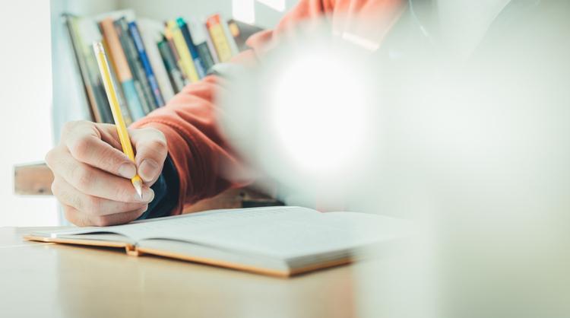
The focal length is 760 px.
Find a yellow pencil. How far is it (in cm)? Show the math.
Pixel: (115, 110)
Edge pixels: (96, 42), (141, 197)
Apparent size = √((141 - 96)² + (197 - 42)²) = 161 px
True size ≈ 14.0 cm
Depth = focal length · true size / apparent size = 760 · 14.0 / 161 = 66.1 cm
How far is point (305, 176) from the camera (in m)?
1.061
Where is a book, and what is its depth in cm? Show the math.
Pixel: (246, 237)
Edge pixels: (24, 237), (410, 231)
Apparent size = √((410 - 24)² + (237 - 231)²) = 386 px
True size ≈ 27.2 cm
Depth = focal length · true size / apparent size = 760 · 27.2 / 386 = 53.6 cm
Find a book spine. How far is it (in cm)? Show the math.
Pixel: (82, 67)
Edge pixels: (67, 14), (97, 122)
Apparent size = √((97 - 67)² + (122 - 14)²) = 112 px
True size ≈ 19.1 cm
Depth = focal length · true size / apparent size = 760 · 19.1 / 112 = 129.6 cm
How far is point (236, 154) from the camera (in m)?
0.986
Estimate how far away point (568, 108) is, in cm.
68.8
